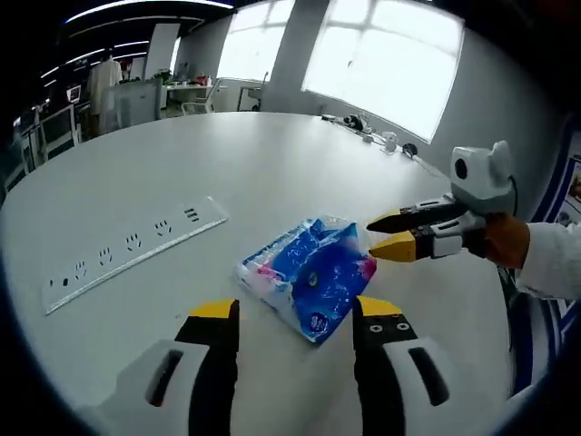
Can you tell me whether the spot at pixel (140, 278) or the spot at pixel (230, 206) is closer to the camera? the spot at pixel (140, 278)
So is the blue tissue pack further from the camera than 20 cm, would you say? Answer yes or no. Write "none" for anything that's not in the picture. no
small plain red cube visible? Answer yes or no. no
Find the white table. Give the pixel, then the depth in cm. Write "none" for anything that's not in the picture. (272, 163), 38.2 cm
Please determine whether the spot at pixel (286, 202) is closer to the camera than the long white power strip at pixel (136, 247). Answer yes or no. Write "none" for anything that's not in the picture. no
